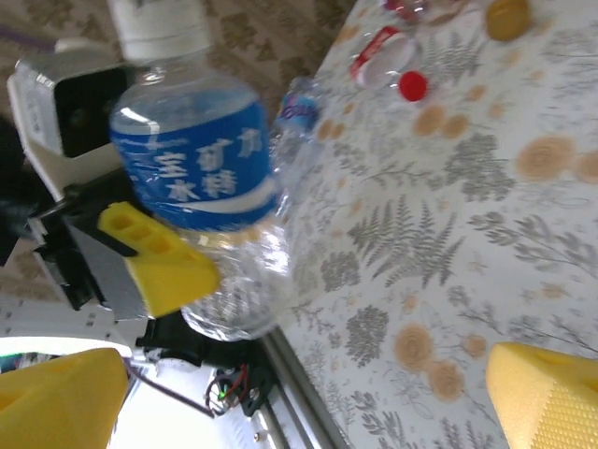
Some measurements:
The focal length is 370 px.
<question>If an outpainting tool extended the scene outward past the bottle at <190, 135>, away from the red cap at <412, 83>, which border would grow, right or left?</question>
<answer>left</answer>
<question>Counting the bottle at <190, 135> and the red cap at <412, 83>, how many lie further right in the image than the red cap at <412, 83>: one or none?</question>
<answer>none</answer>
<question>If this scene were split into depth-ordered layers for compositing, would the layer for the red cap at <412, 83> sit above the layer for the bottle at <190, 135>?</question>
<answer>no</answer>
